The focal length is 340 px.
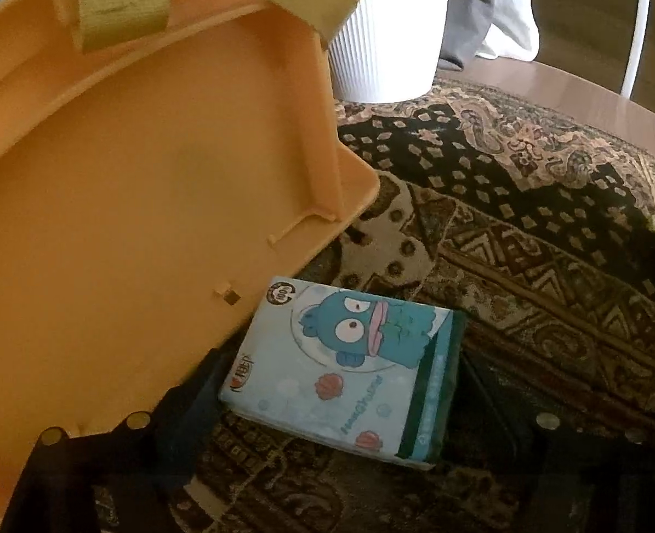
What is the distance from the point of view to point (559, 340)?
115mm

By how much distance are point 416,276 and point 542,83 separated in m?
0.330

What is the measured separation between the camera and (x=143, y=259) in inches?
3.95

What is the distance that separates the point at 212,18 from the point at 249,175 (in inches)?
2.43

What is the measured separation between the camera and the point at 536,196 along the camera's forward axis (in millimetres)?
169

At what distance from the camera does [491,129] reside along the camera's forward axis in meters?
0.219

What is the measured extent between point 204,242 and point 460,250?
11.4 cm

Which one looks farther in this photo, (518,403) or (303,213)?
(303,213)

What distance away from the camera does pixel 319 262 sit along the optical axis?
15.9 centimetres

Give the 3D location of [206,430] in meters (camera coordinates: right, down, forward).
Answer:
(-0.036, 0.048, 0.087)

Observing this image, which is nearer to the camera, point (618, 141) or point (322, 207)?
point (322, 207)

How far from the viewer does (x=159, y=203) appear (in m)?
0.095

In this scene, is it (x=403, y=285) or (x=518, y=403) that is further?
(x=403, y=285)

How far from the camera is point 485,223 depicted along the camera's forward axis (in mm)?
162

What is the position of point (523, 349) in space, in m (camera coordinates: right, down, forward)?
(0.079, 0.034, 0.117)

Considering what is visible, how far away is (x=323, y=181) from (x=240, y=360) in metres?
0.082

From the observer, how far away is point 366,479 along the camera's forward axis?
97 millimetres

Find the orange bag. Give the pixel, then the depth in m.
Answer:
(100,193), 0.077 m
